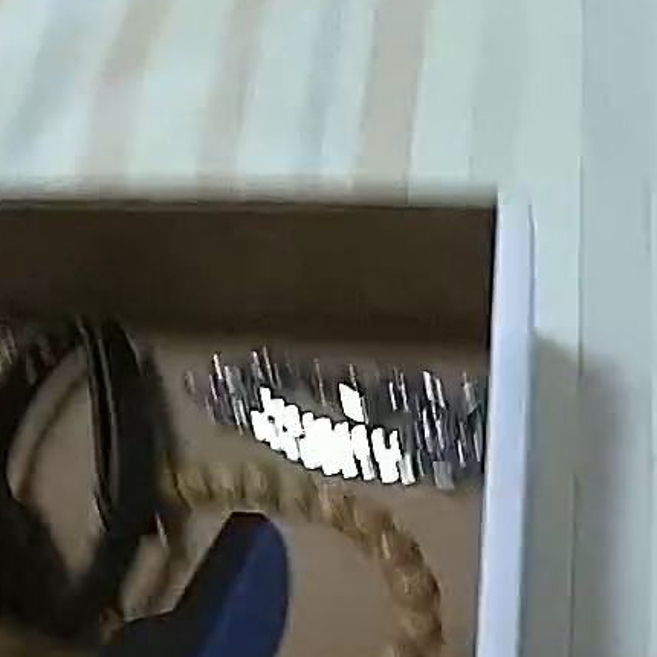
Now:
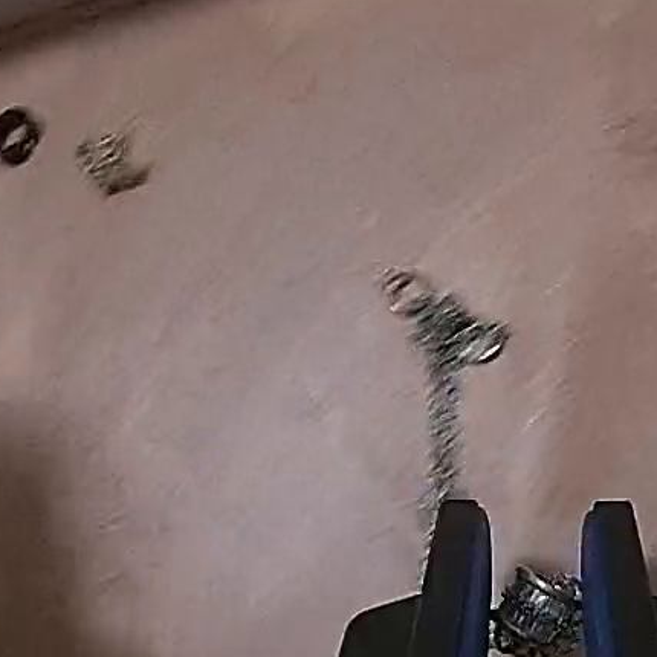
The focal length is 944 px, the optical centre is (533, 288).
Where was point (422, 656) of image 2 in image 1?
on the gripper
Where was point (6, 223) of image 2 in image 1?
out of view
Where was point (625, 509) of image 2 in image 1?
out of view
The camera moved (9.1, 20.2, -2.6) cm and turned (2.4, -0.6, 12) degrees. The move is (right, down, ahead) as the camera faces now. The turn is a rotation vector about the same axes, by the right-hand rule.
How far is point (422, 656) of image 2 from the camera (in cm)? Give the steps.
In image 1: it moves with the camera, so can't triangulate
Depth ≈ 8.3 cm
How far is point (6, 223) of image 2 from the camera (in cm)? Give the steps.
In image 1: out of view, so can't triangulate
Depth ≈ 18.1 cm
